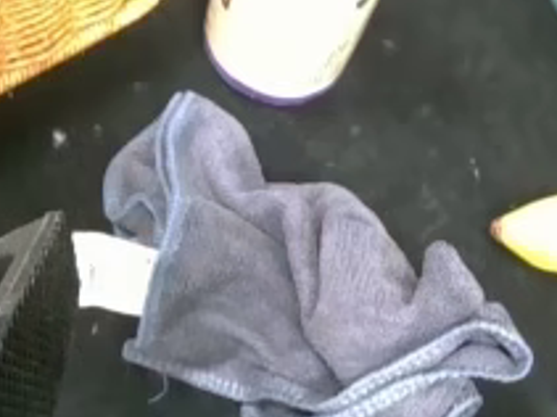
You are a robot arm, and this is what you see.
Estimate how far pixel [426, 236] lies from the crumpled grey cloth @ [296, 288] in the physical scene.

0.091m

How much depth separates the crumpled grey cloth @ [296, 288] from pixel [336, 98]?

0.091m

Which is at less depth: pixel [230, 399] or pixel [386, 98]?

Pixel [230, 399]

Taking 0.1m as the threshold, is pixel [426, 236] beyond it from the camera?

Yes

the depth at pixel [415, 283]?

0.287m

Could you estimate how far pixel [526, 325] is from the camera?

0.348m

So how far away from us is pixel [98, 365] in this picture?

0.304m

